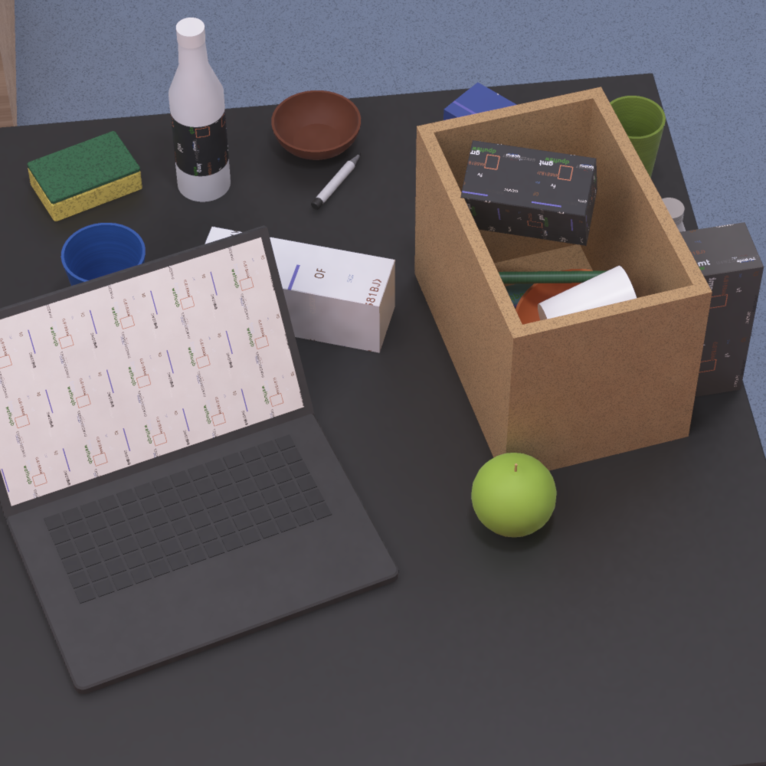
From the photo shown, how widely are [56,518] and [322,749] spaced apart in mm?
370

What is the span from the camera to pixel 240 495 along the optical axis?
7.305 feet

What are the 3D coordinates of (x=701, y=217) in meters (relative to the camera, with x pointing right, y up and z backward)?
(0.504, 0.262, -3.527)

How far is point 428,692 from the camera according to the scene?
6.864ft

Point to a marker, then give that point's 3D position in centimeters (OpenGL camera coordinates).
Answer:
(548, 276), at (16.8, 10.7, -225.7)

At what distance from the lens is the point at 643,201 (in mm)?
2215

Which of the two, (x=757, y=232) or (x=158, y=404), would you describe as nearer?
(x=158, y=404)

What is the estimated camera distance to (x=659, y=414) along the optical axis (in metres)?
2.25

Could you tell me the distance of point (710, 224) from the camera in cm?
351.7

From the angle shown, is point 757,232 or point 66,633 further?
point 757,232

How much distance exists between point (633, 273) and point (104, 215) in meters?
0.61

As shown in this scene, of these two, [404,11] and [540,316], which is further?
[404,11]

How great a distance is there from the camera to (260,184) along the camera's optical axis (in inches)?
99.40

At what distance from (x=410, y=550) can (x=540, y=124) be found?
1.523ft

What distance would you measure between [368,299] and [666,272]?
31.7 centimetres

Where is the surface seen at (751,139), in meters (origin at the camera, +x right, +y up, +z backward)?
(0.603, 0.399, -3.641)

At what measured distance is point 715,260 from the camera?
2190 millimetres

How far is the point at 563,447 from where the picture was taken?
2238mm

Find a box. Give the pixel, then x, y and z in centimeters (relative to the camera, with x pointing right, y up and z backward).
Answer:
(531,192), at (14.6, 18.7, -219.5)
